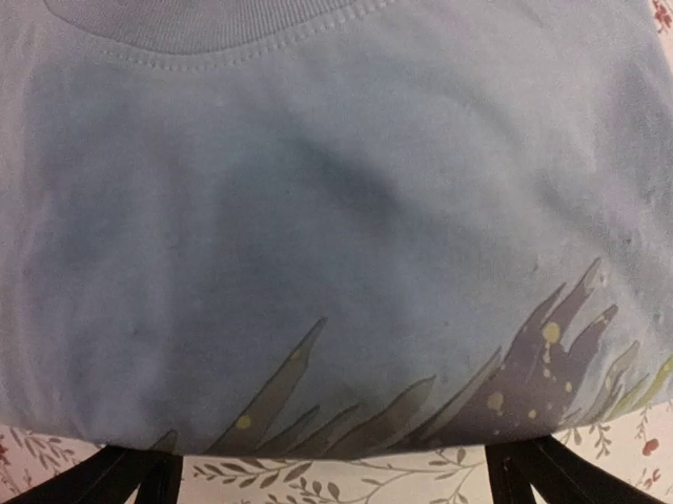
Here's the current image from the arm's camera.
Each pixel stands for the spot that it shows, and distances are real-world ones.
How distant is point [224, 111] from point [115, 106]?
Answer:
They're about 0.05 m apart.
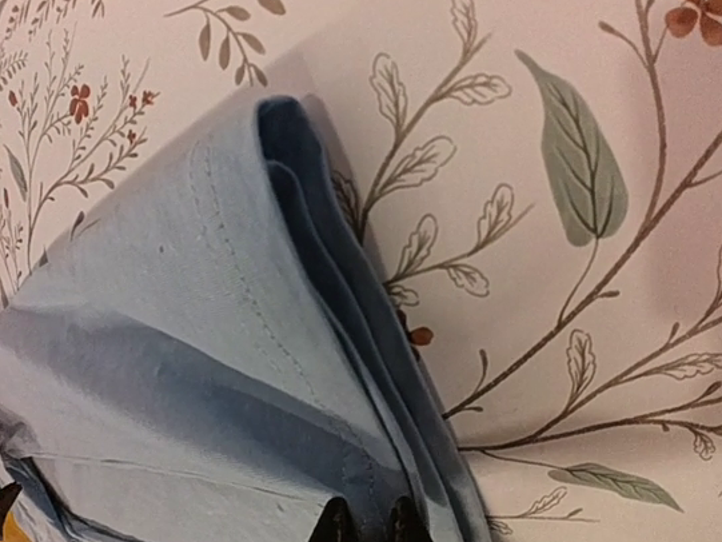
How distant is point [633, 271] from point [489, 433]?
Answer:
They're about 0.05 m apart.
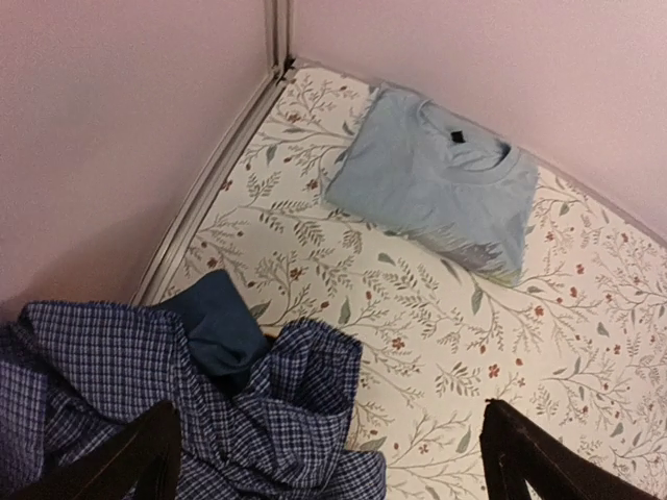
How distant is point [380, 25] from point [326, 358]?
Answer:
They're about 0.42 m apart.
